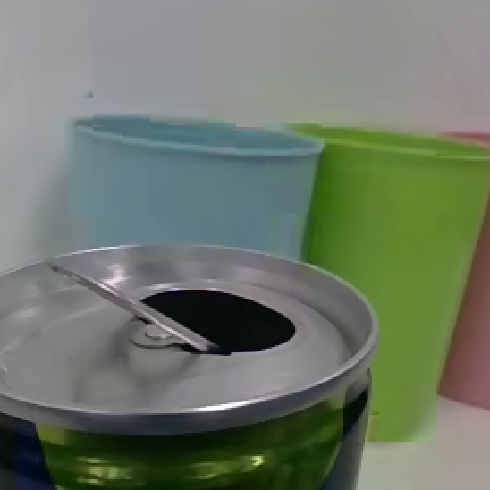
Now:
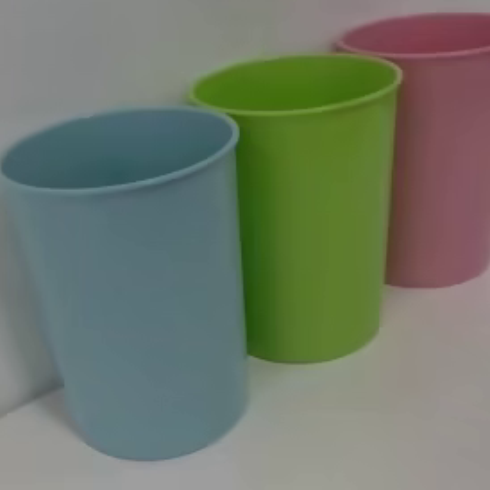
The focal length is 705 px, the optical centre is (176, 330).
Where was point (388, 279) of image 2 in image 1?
[444, 389]
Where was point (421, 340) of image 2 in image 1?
[468, 452]
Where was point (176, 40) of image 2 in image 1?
[282, 75]
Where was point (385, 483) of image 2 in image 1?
out of view
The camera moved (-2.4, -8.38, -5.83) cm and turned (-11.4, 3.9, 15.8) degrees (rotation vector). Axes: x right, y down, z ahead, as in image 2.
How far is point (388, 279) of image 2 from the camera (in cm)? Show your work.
Same point in image 1: (444, 389)
Lens distortion: small
Corrected for the turn = (444, 389) rotated by (11.4, -3.9, -15.8) degrees = (381, 182)
Parallax in y = 182 - 279 = -97 px
Pixels from centre = 182 - 330 = -148 px
Depth = (focal length * move down - pixels from centre * move ahead) / parallax = (705 * (-8.38) - (-148) * (-5.83)) / (-97) = (-5907.9 - 862.84) / (-97) = -6770.74 / (-97) = 69.8 cm
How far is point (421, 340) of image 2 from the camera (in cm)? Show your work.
Same point in image 1: (468, 452)
Lens distortion: small
Corrected for the turn = (468, 452) rotated by (11.4, -3.9, -15.8) degrees = (415, 236)
Parallax in y = 236 - 340 = -104 px
Pixels from centre = 236 - 330 = -94 px
Depth = (focal length * move down - pixels from centre * move ahead) / parallax = (705 * (-8.38) - (-94) * (-5.83)) / (-104) = (-5907.9 - 548.02) / (-104) = -6455.92 / (-104) = 62.1 cm
